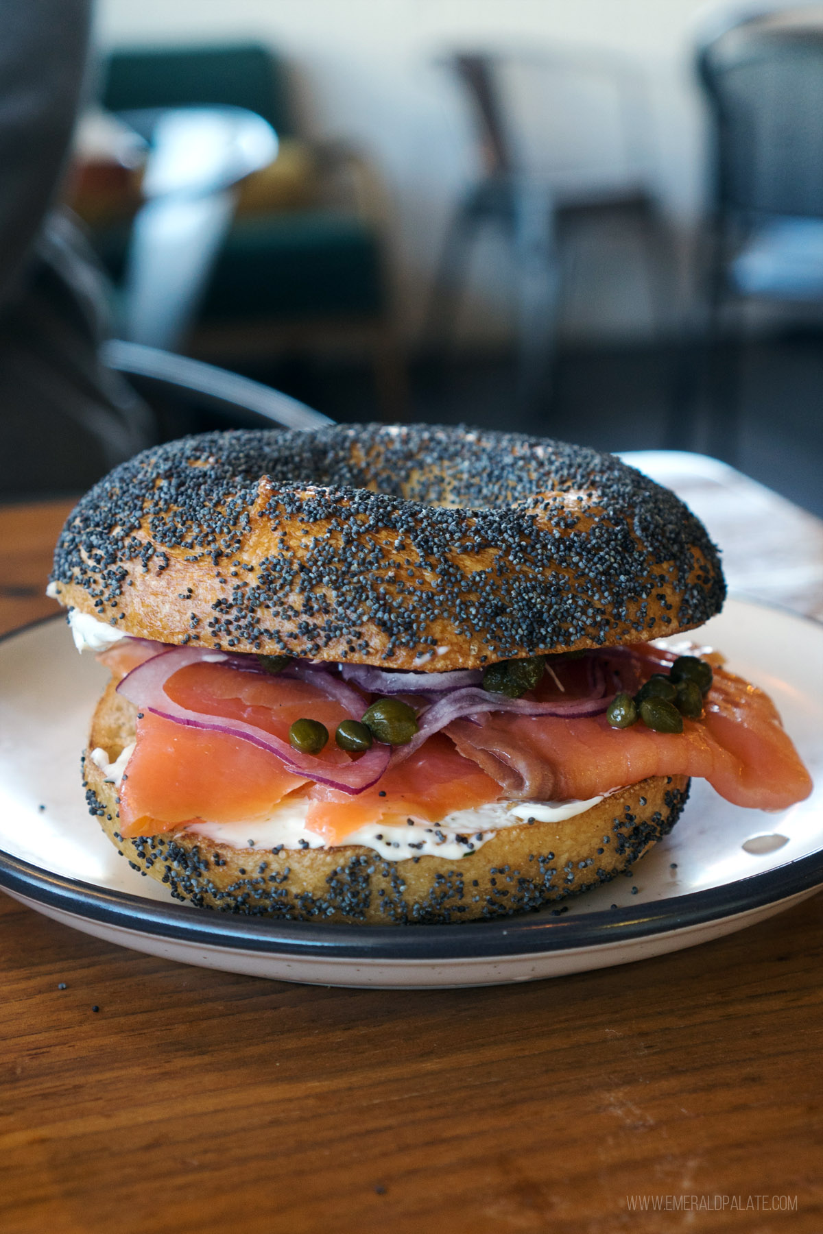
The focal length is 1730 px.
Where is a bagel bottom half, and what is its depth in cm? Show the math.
Pixel: (385, 881)
Endpoints: (109, 837), (666, 832)
Size in the image = sqrt((666 - 109)**2 + (837 - 832)**2) = 557 px
True size ~ 9.4 cm
Depth = focal length * true size / size in the image = 1730 * 9.4 / 557 = 29.2 cm
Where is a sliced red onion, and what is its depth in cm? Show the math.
Pixel: (293, 759)
Endpoints: (129, 672), (376, 781)
Size in the image = sqrt((376 - 129)**2 + (781 - 672)**2) = 270 px
True size ~ 4.7 cm
Depth = focal length * true size / size in the image = 1730 * 4.7 / 270 = 30.1 cm
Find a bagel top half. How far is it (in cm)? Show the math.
Pixel: (387, 548)
Endpoints: (62, 538), (713, 553)
Size in the image = sqrt((713 - 62)**2 + (553 - 538)**2) = 651 px
True size ~ 11.2 cm
Depth = focal length * true size / size in the image = 1730 * 11.2 / 651 = 29.8 cm
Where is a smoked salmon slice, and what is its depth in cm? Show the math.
Pixel: (441, 764)
Endpoints: (129, 764), (796, 754)
Size in the image = sqrt((796 - 129)**2 + (764 - 754)**2) = 667 px
True size ~ 11.4 cm
Depth = focal length * true size / size in the image = 1730 * 11.4 / 667 = 29.6 cm
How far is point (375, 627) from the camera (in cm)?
28.3
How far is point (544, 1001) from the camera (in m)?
0.272
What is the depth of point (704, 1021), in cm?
26.6
